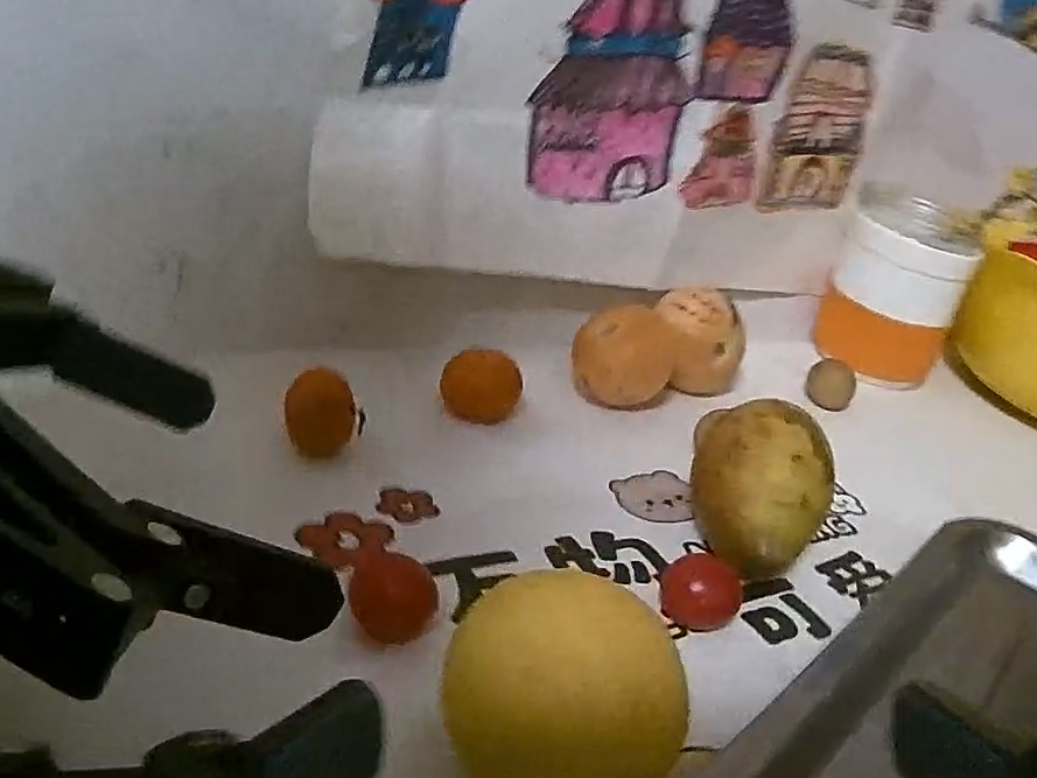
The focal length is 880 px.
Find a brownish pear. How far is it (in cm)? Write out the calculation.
Pixel: (761, 482)
Edge pixels: (755, 399), (770, 579)
Size in the image = √((770 - 755)² + (579 - 399)²) = 181 px
True size ≈ 6.4 cm
Depth = focal length × true size / size in the image = 880 × 6.4 / 181 = 31.1 cm
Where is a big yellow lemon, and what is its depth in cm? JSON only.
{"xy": [566, 708], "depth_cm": 17.5}
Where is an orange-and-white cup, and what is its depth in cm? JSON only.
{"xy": [898, 313], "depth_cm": 47.9}
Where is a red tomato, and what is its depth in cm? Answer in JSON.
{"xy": [391, 598], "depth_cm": 22.8}
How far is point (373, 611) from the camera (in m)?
0.228
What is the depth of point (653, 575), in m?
0.294
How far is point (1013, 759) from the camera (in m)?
0.097
